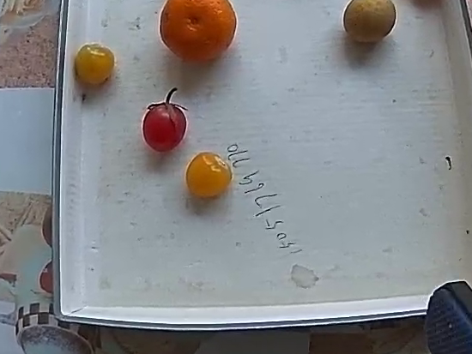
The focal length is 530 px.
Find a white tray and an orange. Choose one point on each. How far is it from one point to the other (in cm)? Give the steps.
White tray: pixel (367, 146), depth ≈ 25.9 cm
Orange: pixel (196, 18), depth ≈ 25.3 cm
Offset across the image ≈ 10.7 cm
Depth offset = 25.9 - 25.3 = 0.6 cm
Straight-line distance = √(offset across the image² + depth offset²) = √(10.7² + 0.6²) = 10.7 cm
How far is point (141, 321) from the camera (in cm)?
23.1
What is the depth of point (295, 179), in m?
0.260
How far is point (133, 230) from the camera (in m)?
0.268
